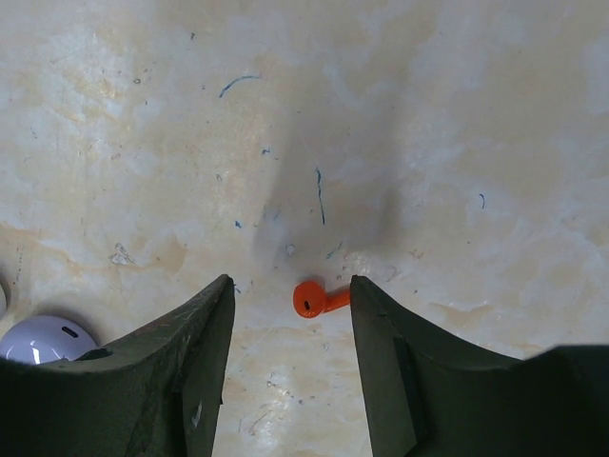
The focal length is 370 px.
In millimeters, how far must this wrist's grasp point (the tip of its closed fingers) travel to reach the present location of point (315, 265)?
24

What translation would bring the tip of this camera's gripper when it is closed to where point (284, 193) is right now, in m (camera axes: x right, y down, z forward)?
(-0.004, -0.036, 0.009)

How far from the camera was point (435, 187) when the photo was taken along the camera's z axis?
0.151 metres

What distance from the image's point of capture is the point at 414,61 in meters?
0.134

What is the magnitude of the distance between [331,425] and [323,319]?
0.243ft

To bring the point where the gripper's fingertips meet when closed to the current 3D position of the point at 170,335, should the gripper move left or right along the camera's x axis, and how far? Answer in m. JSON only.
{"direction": "left", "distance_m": 0.027}

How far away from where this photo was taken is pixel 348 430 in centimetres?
21.2

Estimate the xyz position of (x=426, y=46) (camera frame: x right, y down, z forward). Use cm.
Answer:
(4.3, -6.6, 13.1)

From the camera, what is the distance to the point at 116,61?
143mm

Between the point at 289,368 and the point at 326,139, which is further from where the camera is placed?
the point at 289,368

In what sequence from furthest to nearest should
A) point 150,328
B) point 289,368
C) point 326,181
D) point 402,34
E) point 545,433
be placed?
point 289,368, point 326,181, point 402,34, point 150,328, point 545,433

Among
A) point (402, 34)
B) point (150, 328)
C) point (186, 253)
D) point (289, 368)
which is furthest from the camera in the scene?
point (289, 368)

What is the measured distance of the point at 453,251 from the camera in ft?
0.531

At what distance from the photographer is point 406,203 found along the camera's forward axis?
155mm

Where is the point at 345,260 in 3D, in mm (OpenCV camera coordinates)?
(19, 13, 168)

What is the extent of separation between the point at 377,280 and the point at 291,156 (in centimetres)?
6.8

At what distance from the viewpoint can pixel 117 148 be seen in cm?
15.7

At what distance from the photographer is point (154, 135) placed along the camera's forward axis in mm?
153

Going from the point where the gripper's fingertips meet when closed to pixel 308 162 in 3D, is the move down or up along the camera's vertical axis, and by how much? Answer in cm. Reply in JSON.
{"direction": "up", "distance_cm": 4.8}

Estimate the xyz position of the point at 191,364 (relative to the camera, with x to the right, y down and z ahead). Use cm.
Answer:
(-2.7, 3.1, 8.8)

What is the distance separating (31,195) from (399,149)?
16.5cm

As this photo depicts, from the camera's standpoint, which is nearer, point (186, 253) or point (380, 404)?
point (380, 404)

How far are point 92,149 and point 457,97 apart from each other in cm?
14.9

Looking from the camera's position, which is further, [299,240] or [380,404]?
[299,240]

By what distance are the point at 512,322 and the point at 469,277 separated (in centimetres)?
3.3

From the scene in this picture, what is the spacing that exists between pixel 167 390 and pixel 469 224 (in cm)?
13.2

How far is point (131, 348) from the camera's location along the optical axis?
7.7cm
